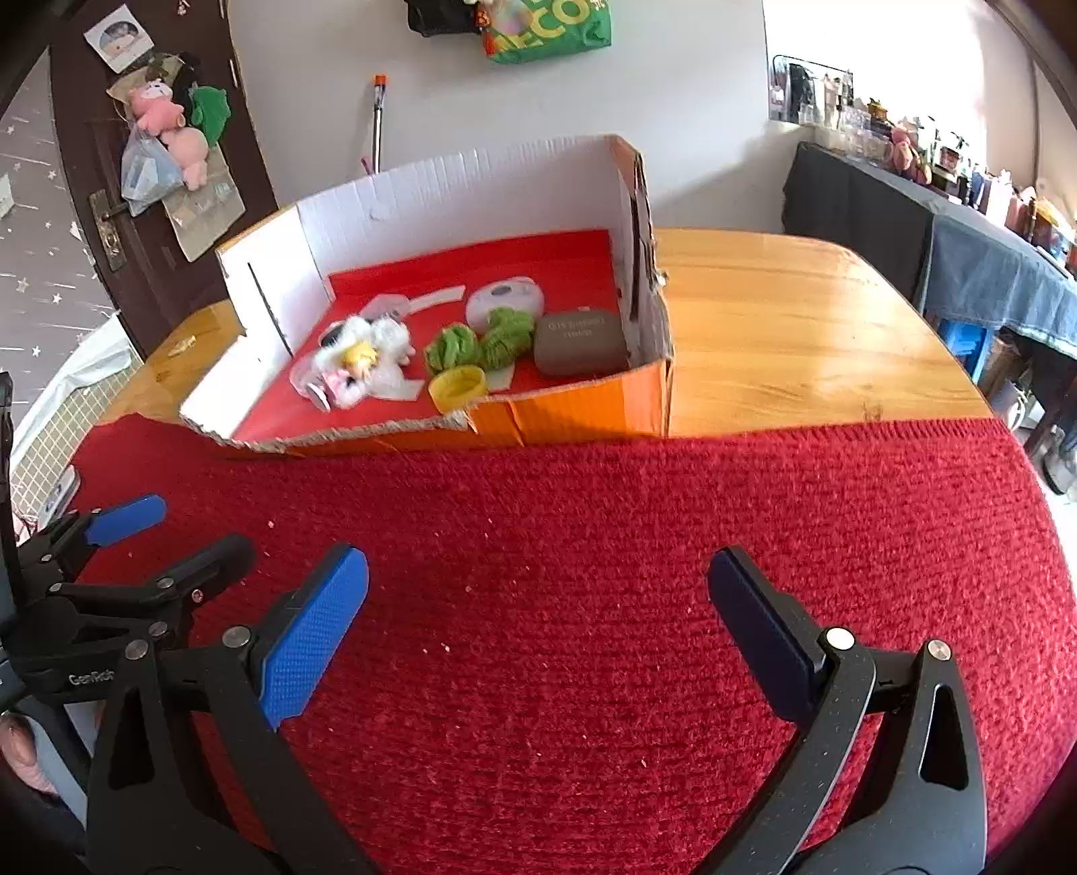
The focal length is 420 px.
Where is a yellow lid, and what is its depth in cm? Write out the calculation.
Position in the image: (454, 387)
Opposite edges: (431, 398), (485, 377)
Size in pixels = √((485 − 431)² + (398 − 377)²) = 58 px
True size ≈ 3.0 cm
Distance from the camera = focal length × true size ÷ size in pixels = 420 × 3.0 ÷ 58 = 21.7 cm
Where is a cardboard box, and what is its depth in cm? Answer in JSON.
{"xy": [581, 184], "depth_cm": 26.9}
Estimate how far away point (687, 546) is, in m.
0.14
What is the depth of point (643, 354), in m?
0.21
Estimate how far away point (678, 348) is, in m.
0.24
